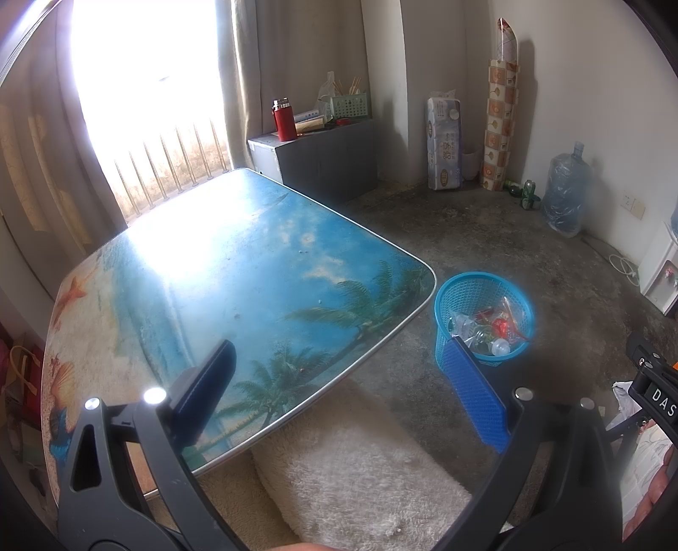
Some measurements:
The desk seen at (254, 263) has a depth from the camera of 12.5 inches.
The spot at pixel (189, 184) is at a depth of 76.3 inches.
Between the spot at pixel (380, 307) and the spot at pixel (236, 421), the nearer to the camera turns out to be the spot at pixel (236, 421).
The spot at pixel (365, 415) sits 8.0 inches from the camera.
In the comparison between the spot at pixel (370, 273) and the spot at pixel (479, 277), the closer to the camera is the spot at pixel (370, 273).
